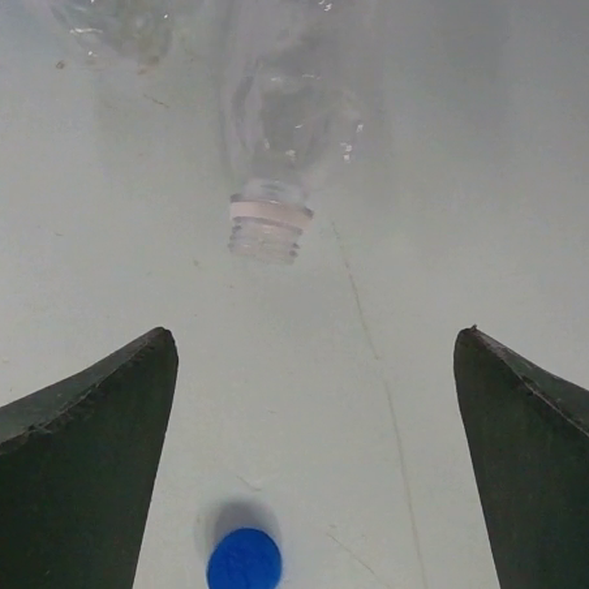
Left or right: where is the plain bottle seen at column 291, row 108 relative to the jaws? left
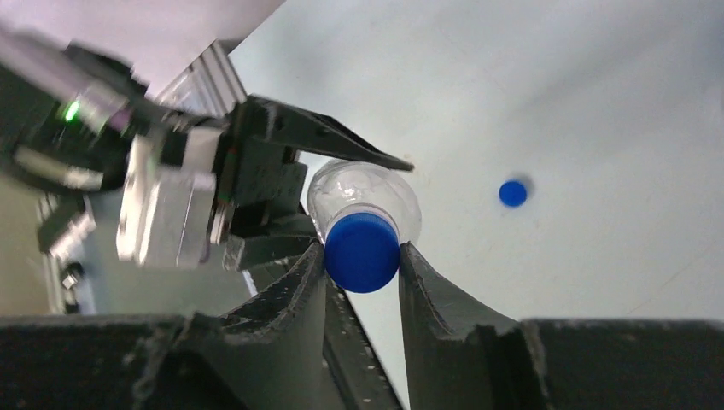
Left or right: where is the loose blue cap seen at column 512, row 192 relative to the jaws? right
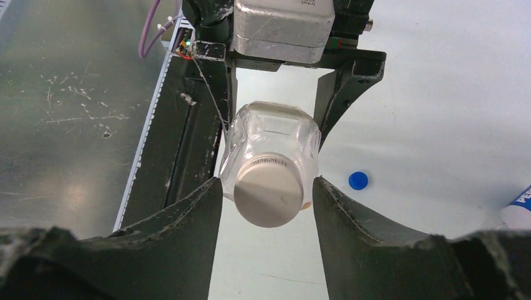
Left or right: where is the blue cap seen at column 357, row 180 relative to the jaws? right
